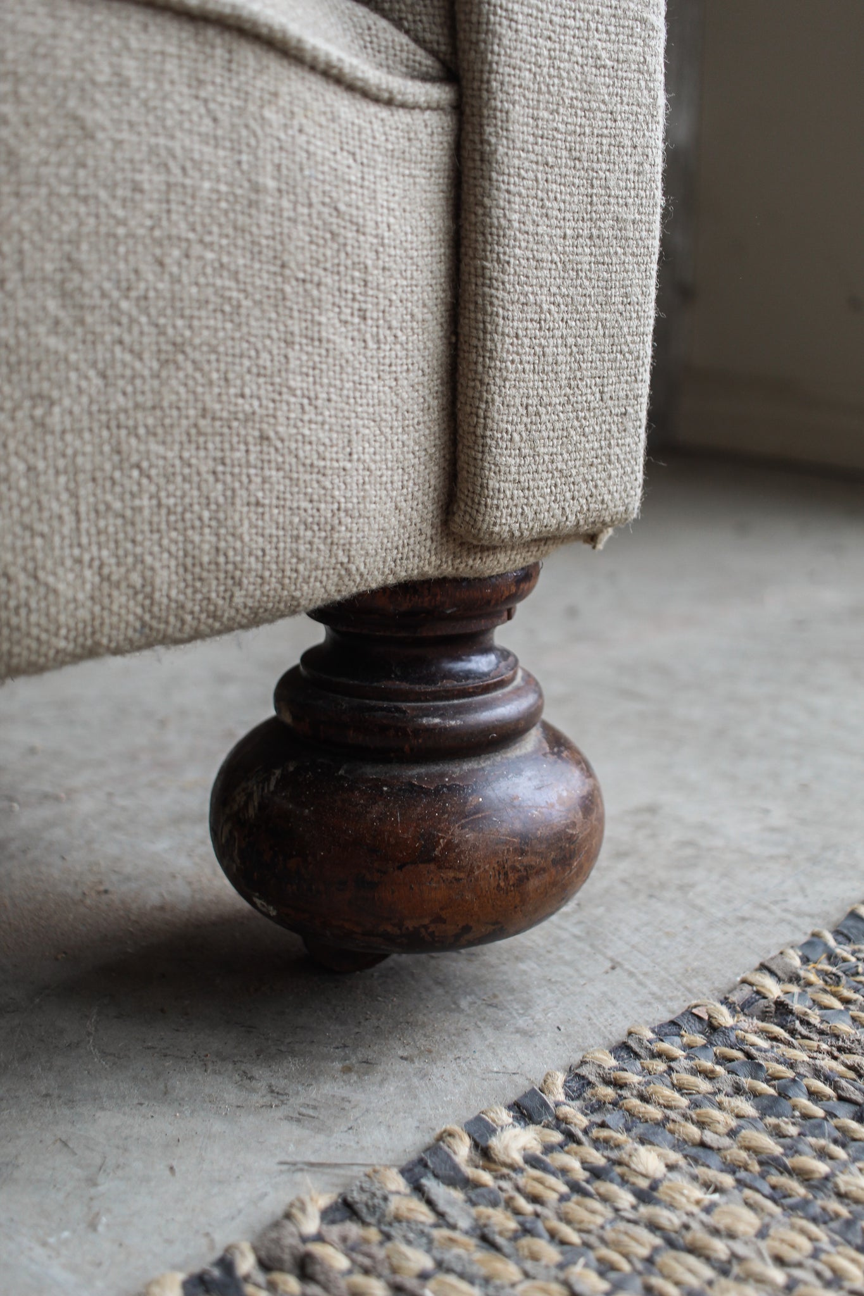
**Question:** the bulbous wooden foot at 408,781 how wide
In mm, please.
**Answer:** 98 mm

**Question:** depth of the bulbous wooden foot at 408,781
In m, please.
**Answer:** I'd estimate 0.522 m.

